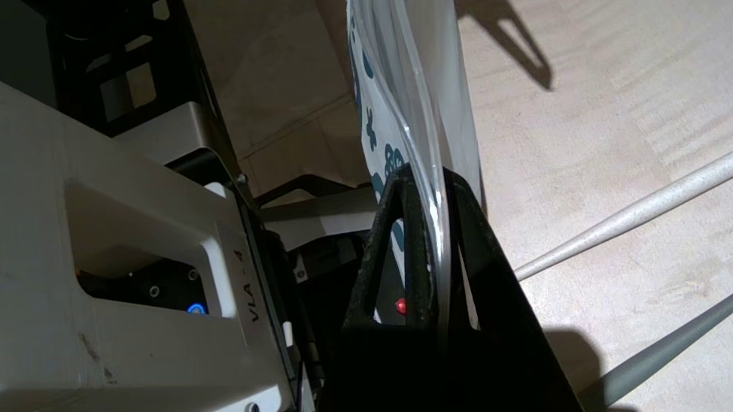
### The point at (347, 252) — depth?
The point at (347, 252) appears at a camera distance of 82.8 centimetres.

### In terms of depth, which comes first from the camera: the point at (294, 21) or the point at (625, 242)?
Of the point at (294, 21) and the point at (625, 242), the lower depth value goes to the point at (625, 242).

### Camera distance of the point at (174, 147)?
Along the camera's viewing axis, the point at (174, 147) is 44.3 centimetres out.

### distance from camera to the point at (70, 405)?
The point at (70, 405) lies at roughly 21.2 centimetres from the camera.

### From this vantage point, how far off is the point at (695, 324)?
As far as I can tell, the point at (695, 324) is 20.8 centimetres from the camera.

### Measure the point at (294, 21) to the point at (139, 134), straight line.
distance from the point at (294, 21) to the point at (139, 134) is roughly 95.2 centimetres

